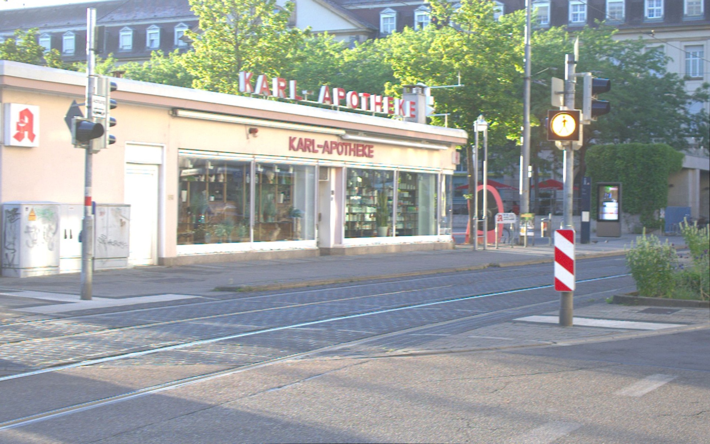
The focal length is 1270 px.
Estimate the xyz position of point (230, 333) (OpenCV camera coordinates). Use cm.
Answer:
(-134, 127, 1389)

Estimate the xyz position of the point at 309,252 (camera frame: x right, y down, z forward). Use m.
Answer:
(-1.15, 0.92, 33.72)

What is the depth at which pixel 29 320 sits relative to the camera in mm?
15019

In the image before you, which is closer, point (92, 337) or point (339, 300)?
point (92, 337)

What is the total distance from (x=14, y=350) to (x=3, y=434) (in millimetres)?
4159

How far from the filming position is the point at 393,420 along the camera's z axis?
8500 mm

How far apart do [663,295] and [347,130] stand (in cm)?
1801

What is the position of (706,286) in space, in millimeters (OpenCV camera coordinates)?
(5279, 1019, 18913)

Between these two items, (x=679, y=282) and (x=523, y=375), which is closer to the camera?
(x=523, y=375)

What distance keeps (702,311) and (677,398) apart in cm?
750

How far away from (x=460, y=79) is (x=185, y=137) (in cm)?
1641

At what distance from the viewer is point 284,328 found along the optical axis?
563 inches

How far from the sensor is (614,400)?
954 centimetres

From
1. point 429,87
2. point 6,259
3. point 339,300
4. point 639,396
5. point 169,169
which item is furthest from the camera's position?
point 429,87

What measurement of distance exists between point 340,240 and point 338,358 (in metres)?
24.9

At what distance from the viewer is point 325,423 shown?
8.22m

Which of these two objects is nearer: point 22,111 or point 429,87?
point 22,111

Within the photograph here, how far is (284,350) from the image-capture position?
12388 mm

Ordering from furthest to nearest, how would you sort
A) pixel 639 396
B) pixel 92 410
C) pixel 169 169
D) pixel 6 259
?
pixel 169 169, pixel 6 259, pixel 639 396, pixel 92 410

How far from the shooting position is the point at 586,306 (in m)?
17.6

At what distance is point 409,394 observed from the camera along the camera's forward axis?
31.6 ft

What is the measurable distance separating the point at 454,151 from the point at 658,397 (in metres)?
32.7

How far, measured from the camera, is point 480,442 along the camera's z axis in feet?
25.4
